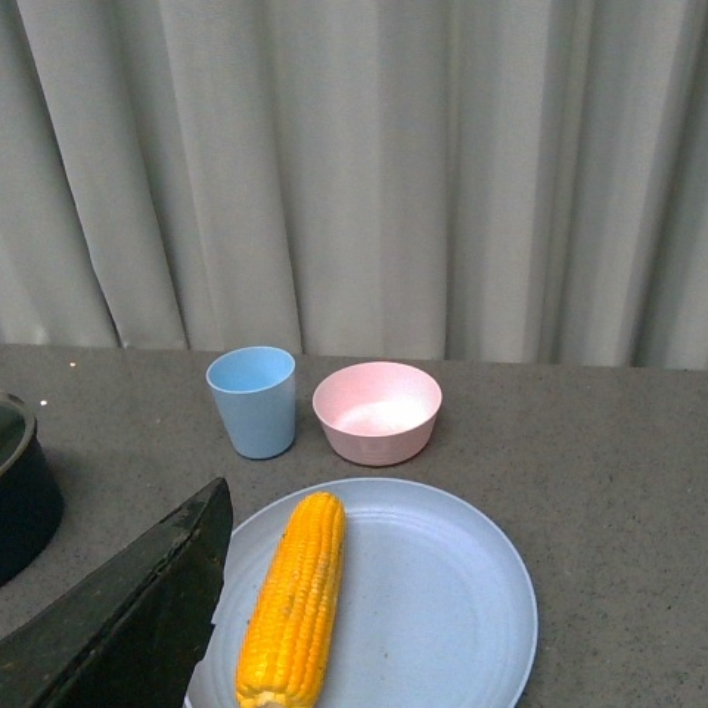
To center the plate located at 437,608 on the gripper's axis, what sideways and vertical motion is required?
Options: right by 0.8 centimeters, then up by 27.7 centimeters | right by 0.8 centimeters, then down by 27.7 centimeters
right by 0.8 centimeters, then down by 27.7 centimeters
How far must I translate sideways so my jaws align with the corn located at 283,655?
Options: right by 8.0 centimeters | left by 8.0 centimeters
left by 8.0 centimeters
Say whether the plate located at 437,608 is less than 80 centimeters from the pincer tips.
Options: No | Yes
Yes
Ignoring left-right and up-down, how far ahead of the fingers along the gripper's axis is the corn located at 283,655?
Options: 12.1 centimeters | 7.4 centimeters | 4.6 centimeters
12.1 centimeters
